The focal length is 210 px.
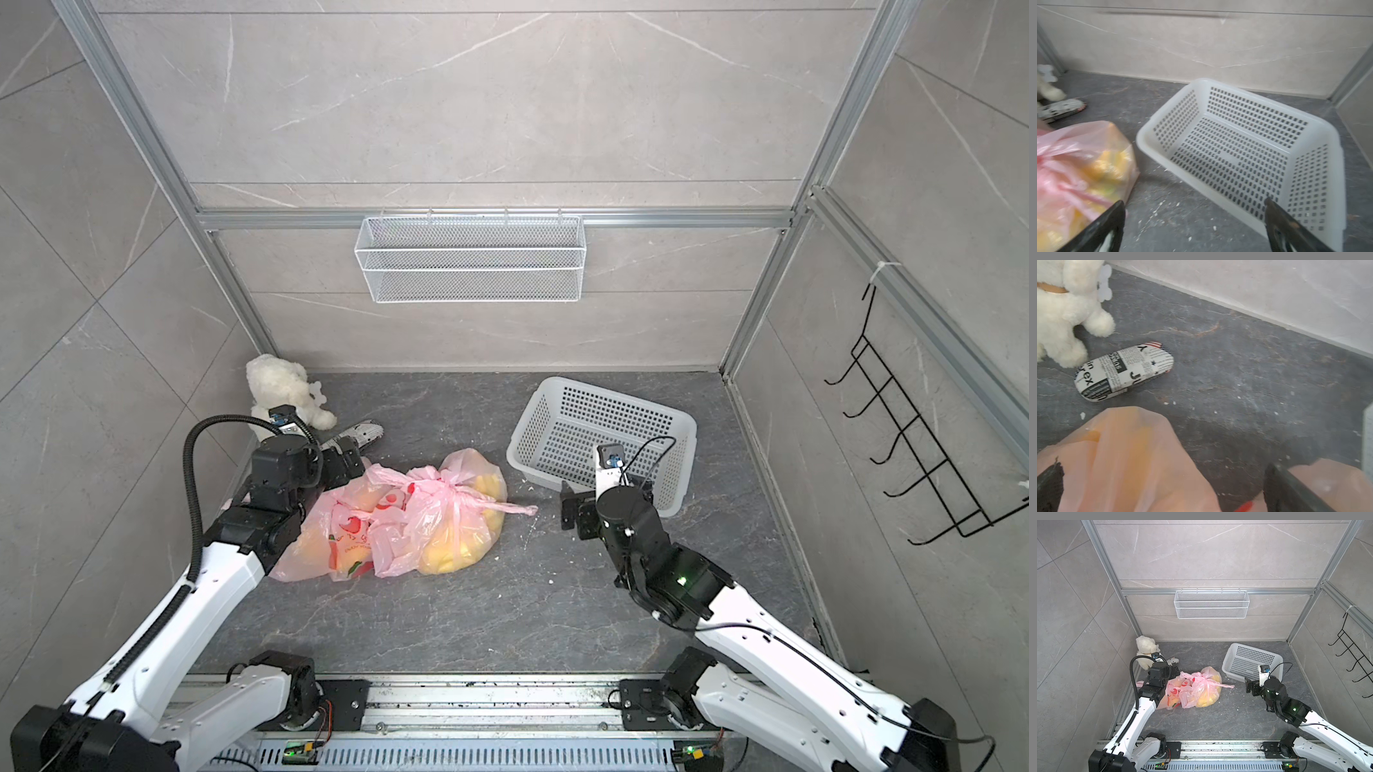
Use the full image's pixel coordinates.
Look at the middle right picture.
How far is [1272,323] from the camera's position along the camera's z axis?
1.741 feet

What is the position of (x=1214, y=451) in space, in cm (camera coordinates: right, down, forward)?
(1.0, 9.3, 34.0)

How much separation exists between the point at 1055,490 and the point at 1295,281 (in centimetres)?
54.0

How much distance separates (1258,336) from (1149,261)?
30.0 cm

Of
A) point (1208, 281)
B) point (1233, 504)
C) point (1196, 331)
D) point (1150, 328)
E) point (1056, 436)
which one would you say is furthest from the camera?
point (1208, 281)

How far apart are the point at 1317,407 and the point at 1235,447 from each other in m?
0.204

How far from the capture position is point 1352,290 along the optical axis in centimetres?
49.5

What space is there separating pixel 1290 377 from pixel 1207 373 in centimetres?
18.5

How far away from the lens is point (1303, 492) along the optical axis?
0.083m

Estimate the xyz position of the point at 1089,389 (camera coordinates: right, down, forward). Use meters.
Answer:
(-0.165, 0.005, 0.268)

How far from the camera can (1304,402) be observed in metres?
0.452

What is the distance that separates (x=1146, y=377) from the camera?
31.6cm

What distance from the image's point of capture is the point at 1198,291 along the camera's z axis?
1.621ft

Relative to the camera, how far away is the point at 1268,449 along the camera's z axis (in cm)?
37.7

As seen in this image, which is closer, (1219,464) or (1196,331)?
(1219,464)

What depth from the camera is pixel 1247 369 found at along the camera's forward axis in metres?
0.435

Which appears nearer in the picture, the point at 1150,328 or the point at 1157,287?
the point at 1150,328

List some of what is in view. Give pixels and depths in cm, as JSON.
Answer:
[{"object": "white plush toy", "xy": [1051, 280], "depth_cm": 19.4}, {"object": "newsprint-patterned case", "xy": [1123, 373], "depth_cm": 29.2}]
